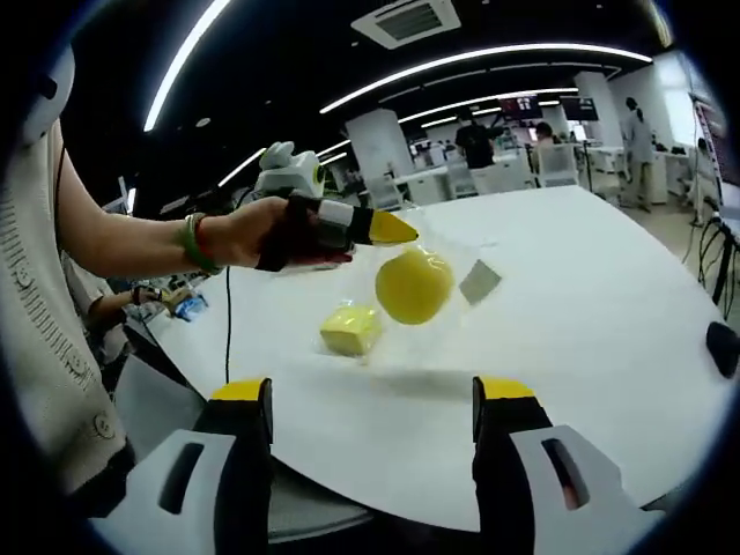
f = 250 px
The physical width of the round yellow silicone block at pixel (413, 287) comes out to 7.6 cm.
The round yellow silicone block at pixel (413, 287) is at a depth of 23.2 cm.
